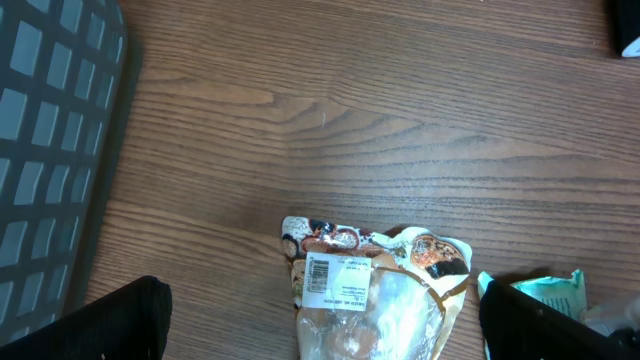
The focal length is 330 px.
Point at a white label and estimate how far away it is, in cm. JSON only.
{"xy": [336, 274], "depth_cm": 24.0}
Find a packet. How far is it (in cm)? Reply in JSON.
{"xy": [378, 284], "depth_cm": 25.1}
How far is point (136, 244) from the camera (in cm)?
28.3
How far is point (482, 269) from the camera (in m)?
0.266
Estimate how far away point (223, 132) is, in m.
0.285
